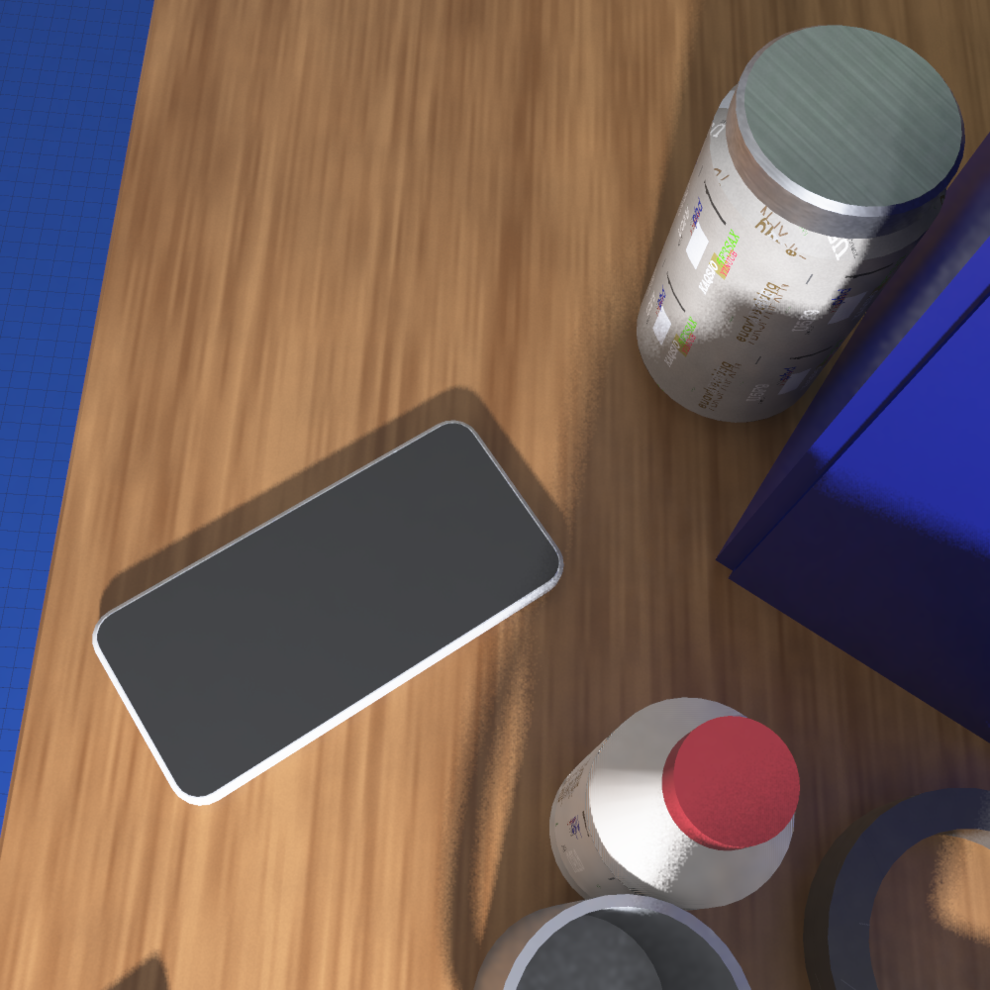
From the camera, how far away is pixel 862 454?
0.315 m

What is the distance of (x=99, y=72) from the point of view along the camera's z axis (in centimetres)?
138.5

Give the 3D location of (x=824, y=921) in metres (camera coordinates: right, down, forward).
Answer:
(0.106, 0.137, 0.371)

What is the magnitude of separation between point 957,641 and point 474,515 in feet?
0.554

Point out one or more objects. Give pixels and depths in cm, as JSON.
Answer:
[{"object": "phone", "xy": [324, 610], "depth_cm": 40.6}]

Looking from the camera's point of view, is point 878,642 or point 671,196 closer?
point 878,642

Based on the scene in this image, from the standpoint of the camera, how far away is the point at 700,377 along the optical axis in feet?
1.393

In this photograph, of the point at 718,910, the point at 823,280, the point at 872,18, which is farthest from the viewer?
the point at 872,18

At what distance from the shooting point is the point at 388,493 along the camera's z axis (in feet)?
1.389

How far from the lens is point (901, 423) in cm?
29.4

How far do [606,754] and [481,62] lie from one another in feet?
1.077

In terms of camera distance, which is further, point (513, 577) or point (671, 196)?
point (671, 196)

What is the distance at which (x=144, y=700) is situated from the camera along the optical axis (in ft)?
1.279

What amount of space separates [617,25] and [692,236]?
19.3cm

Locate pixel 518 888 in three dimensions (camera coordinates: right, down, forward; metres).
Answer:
(0.008, 0.131, 0.386)

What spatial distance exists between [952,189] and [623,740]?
254 mm

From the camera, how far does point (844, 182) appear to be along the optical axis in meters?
0.326

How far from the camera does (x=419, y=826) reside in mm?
391
